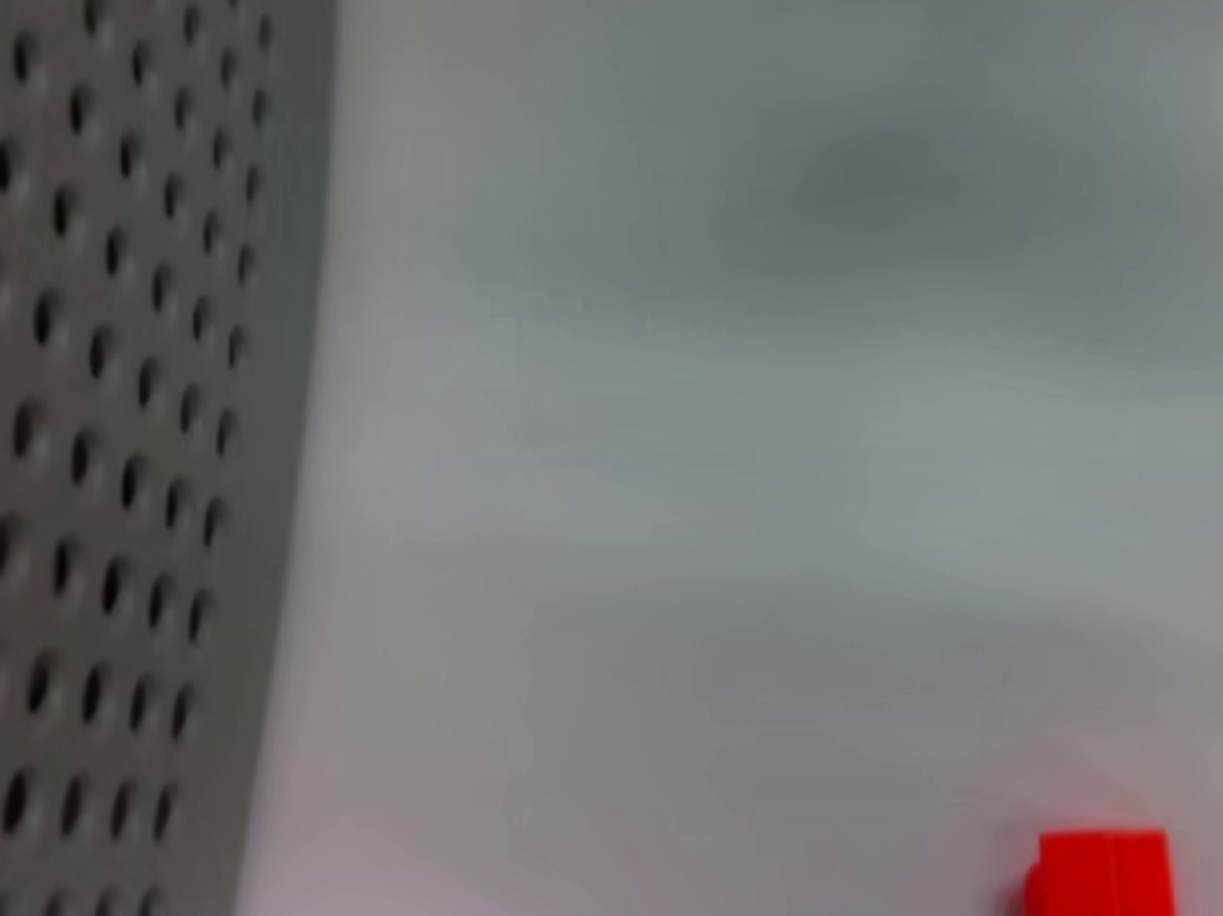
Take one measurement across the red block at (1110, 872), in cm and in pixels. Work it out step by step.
Real span ≈ 1.7 cm
Opposite edges: (1028, 872), (1172, 872)
Span in pixels = 1172 - 1028 = 144 px
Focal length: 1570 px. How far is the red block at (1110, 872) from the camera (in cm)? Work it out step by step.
Depth = focal length × real span / span in pixels = 1570 × 1.7 / 144 = 18.5 cm
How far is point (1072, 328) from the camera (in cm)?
21.9
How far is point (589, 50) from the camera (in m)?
0.24
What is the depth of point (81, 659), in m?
0.15
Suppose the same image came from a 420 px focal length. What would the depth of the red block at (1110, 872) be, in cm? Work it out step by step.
Depth = focal length × real span / span in pixels = 420 × 1.7 / 144 = 5.0 cm
